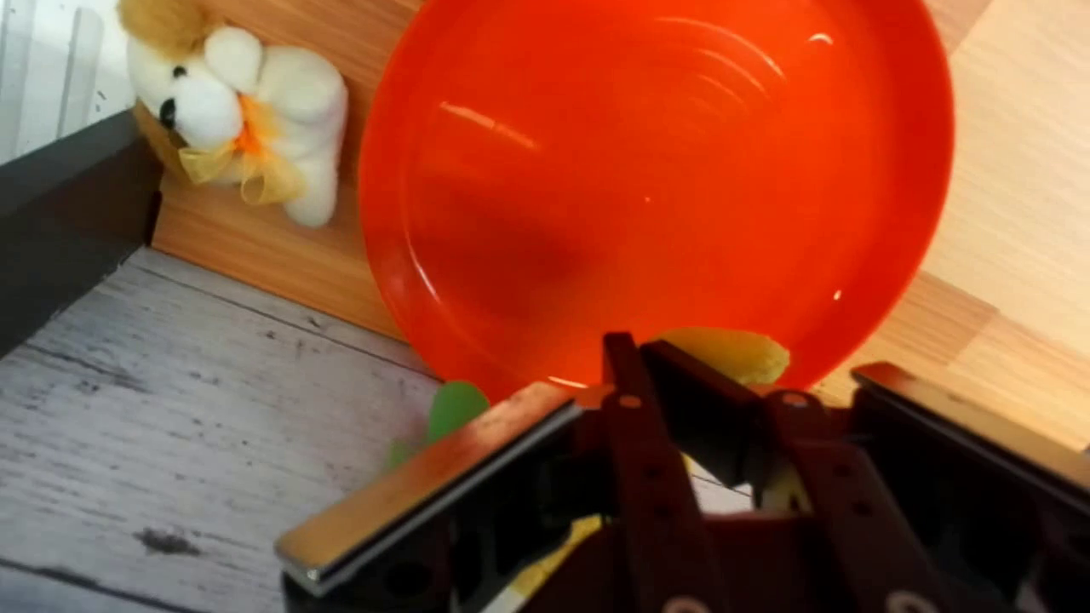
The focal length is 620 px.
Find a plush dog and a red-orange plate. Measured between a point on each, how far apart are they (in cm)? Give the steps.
Plush dog: at (240, 100), depth ≈ 17.1 cm
Red-orange plate: at (656, 164), depth ≈ 21.0 cm
Gap in the image plane ≈ 12.1 cm
Depth gap = 21.0 − 17.1 = 3.9 cm
Distance = √(gap in the image plane² + depth gap²) = √(12.1² + 3.9²) = 12.7 cm
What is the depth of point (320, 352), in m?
0.213
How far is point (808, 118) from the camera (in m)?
0.203
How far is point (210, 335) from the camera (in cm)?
19.6
